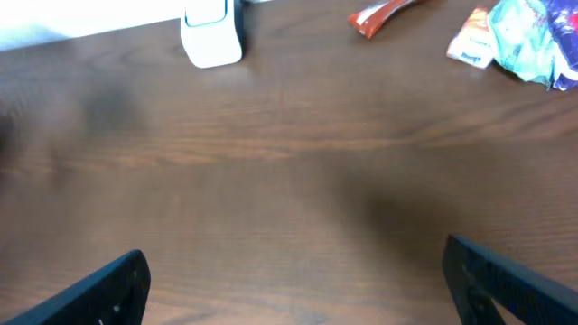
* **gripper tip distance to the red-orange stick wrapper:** 0.43 metres
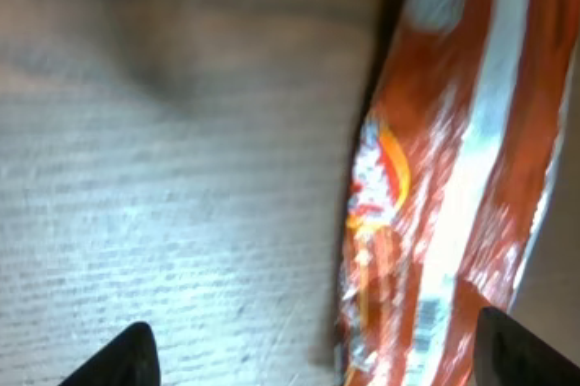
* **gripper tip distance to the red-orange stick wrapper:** 0.07 metres
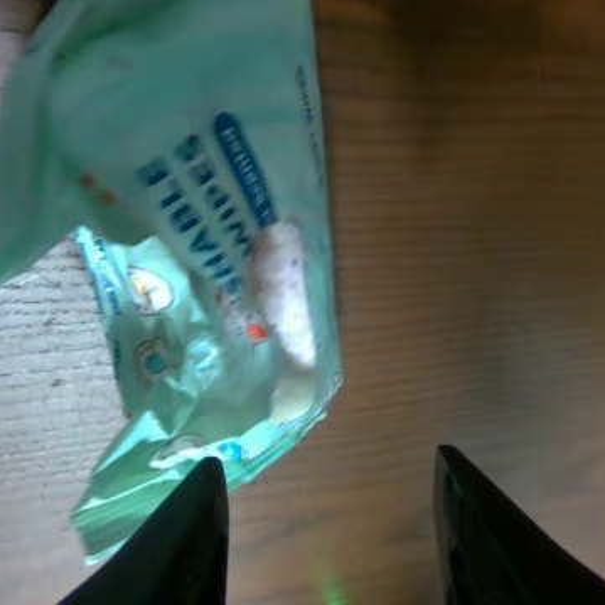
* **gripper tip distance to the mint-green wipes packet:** 0.06 metres
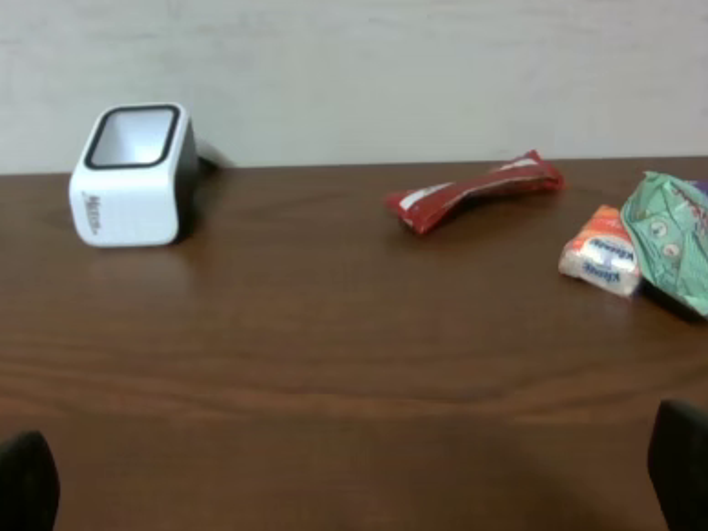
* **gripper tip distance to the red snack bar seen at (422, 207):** 0.40 metres
